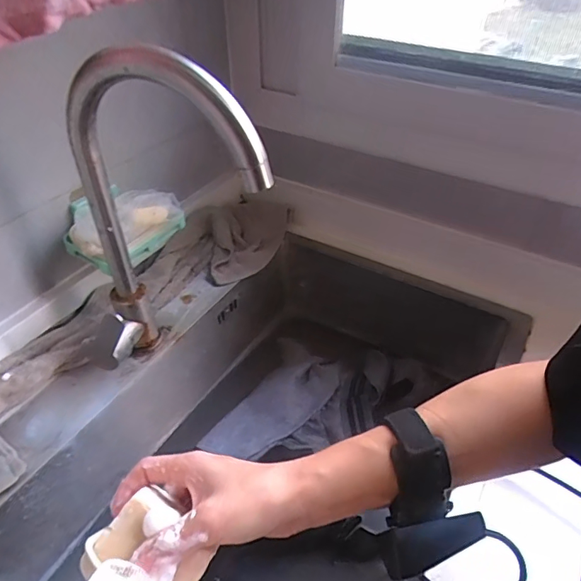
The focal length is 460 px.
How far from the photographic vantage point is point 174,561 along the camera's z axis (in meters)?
0.27

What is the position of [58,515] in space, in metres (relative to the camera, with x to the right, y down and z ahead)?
(-0.249, 0.242, 0.491)

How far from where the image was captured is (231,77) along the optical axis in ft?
2.19

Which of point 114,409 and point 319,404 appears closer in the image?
point 114,409

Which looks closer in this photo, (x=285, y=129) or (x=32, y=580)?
(x=32, y=580)

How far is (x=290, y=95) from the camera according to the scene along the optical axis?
653mm

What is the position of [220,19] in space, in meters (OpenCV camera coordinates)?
(-0.097, -0.374, 0.632)

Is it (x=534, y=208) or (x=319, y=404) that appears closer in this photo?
(x=534, y=208)

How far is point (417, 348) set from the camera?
27.71 inches

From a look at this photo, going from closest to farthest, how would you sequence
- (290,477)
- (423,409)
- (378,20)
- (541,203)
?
(290,477) < (423,409) < (541,203) < (378,20)

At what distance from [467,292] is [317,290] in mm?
231

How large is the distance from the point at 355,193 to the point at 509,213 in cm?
21.7

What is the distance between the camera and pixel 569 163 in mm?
489

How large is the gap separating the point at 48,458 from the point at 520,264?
0.60 metres

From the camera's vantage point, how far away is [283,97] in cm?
65.9

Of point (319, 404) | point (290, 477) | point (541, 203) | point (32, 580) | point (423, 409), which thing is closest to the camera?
point (290, 477)

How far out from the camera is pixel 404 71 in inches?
21.63

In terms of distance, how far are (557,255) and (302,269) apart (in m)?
0.36

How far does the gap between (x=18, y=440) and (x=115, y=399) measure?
0.10 m

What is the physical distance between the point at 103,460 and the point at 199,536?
0.31 meters

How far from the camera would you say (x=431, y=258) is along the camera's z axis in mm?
662

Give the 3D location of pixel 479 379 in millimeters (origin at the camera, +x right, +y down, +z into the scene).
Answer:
(136, 64, 329)

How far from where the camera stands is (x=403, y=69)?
1.799ft
